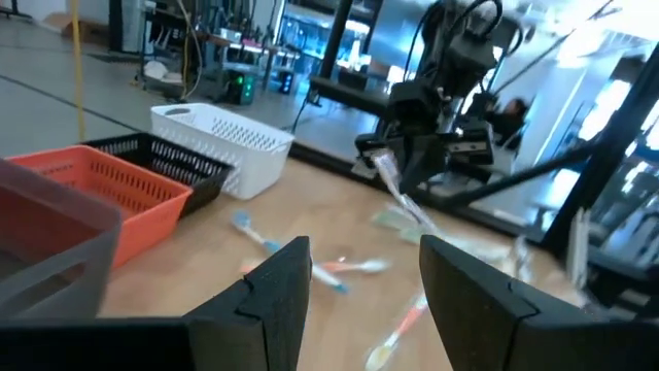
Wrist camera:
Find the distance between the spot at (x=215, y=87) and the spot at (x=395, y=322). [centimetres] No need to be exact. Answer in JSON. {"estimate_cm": 473}
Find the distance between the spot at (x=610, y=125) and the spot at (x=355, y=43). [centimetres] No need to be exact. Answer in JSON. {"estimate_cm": 79}
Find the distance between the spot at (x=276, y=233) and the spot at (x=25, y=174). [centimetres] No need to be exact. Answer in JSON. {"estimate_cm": 26}
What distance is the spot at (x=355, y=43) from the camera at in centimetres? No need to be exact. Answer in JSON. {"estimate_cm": 114}
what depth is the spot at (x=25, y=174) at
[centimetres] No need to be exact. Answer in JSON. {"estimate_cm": 26}
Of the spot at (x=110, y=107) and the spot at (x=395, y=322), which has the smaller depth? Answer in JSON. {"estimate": "spot at (x=395, y=322)"}
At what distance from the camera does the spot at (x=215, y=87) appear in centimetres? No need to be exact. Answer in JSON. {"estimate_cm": 452}
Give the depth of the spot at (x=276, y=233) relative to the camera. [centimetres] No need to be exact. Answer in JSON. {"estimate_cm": 44}
